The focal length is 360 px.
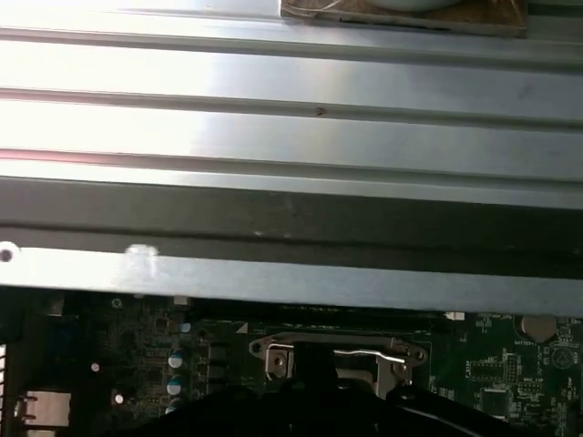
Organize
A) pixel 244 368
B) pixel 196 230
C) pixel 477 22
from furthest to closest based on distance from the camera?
1. pixel 477 22
2. pixel 244 368
3. pixel 196 230

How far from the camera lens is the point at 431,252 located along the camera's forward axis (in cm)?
6.1

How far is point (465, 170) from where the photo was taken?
23.0cm

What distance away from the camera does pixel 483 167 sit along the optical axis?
230 mm

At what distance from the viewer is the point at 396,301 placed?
6.1 cm

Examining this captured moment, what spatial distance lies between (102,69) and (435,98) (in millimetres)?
219

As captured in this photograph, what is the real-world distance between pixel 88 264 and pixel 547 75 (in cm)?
28.9

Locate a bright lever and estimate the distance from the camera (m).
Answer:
[366, 351], 0.205 m

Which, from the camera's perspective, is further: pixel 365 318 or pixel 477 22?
pixel 477 22

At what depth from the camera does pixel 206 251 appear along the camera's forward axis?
60mm

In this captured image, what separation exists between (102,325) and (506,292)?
211 millimetres

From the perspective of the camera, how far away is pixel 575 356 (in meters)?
0.21

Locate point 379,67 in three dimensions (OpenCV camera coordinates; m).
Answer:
(0.059, -0.102, 0.236)

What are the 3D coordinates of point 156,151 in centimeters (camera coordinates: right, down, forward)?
(-8.5, -4.5, 22.9)

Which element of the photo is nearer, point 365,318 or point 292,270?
point 292,270

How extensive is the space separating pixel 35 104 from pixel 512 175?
0.31m

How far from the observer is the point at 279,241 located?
0.06 m

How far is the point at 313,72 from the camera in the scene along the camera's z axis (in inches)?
9.30
